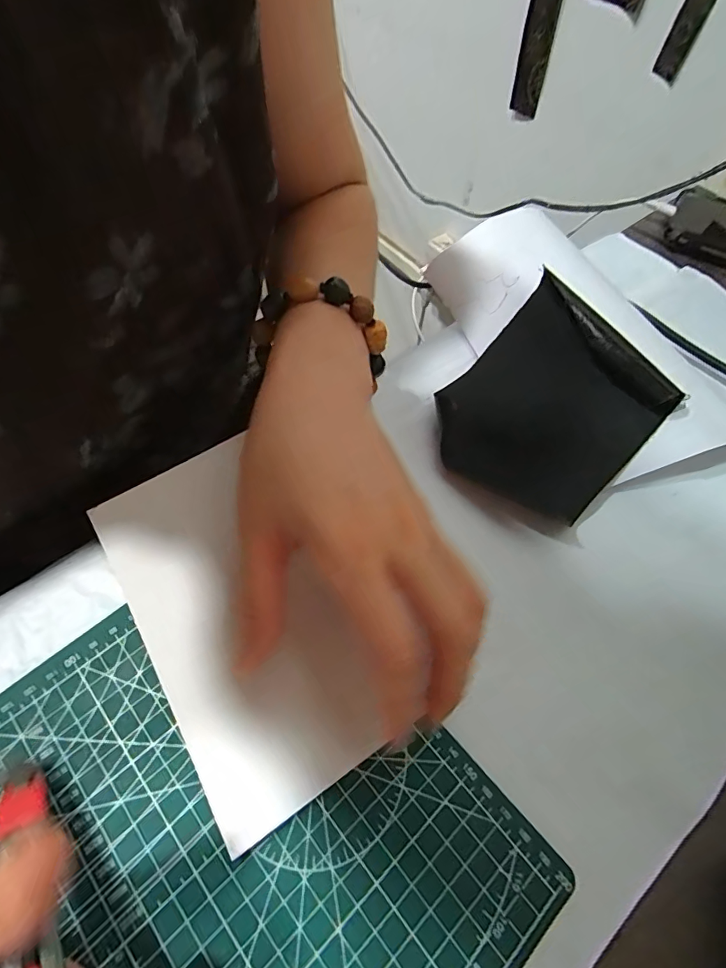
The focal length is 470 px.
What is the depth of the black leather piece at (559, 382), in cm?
29.1
